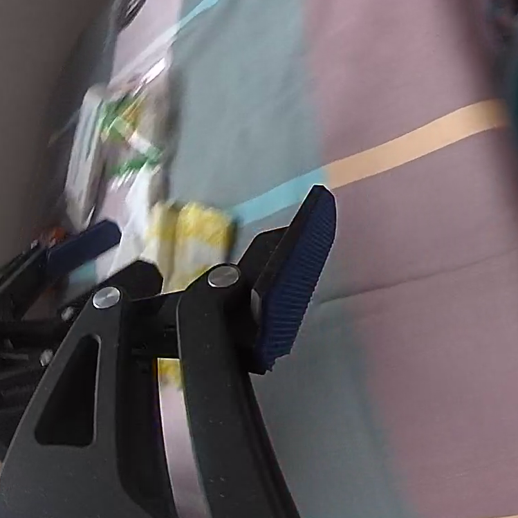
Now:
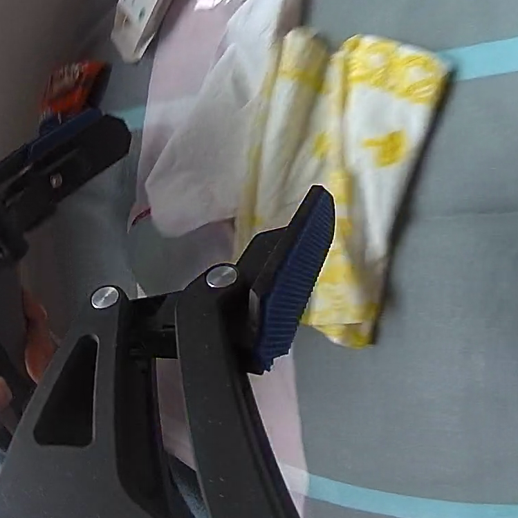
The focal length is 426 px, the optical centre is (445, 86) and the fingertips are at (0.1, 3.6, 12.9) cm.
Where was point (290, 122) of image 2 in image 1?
[160, 264]
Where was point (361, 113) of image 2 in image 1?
[190, 255]
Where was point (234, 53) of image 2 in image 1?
[132, 221]
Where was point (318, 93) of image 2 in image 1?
[174, 244]
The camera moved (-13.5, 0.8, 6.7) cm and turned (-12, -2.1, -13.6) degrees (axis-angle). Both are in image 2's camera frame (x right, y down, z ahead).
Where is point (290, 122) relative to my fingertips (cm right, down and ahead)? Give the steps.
Same point in image 1: (160, 264)
Lens distortion: too large to triangulate
Estimated depth ≈ 18.1 cm
Right of the camera ≈ -6.9 cm
Down from the camera ≈ 1.6 cm
From the fingertips = (right, down, depth) - fingertips = (-6.9, 1.6, 18.1) - (0.1, 3.6, 12.9) = (-7.0, -2.0, 5.2) cm
Is that point where the fingertips would close? no
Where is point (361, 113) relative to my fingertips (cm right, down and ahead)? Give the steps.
Same point in image 1: (190, 255)
Lens distortion: too large to triangulate
Estimated depth ≈ 17.4 cm
Right of the camera = (x - centre x) · depth / focal length = (361 - 445) · 17.4 / 426 = -3.4 cm
Down from the camera = (y - centre y) · depth / focal length = (113 - 86) · 17.4 / 426 = 1.1 cm
From the fingertips = (right, down, depth) - fingertips = (-3.4, 1.1, 17.4) - (0.1, 3.6, 12.9) = (-3.5, -2.5, 4.5) cm
Is that point where the fingertips would close? no
